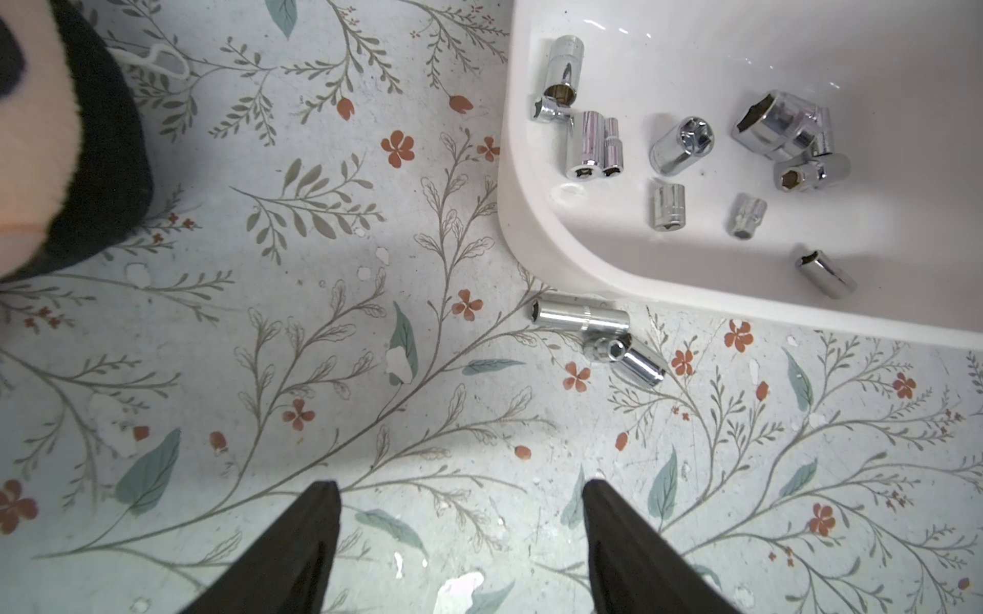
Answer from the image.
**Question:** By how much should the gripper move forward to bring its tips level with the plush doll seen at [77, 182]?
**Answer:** 4.1 centimetres

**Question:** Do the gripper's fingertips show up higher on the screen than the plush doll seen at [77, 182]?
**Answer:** No

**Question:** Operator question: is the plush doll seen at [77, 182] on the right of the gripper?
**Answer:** No

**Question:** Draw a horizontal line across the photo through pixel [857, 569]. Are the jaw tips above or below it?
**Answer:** Above

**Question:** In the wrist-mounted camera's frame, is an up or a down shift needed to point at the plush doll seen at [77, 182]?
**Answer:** Up

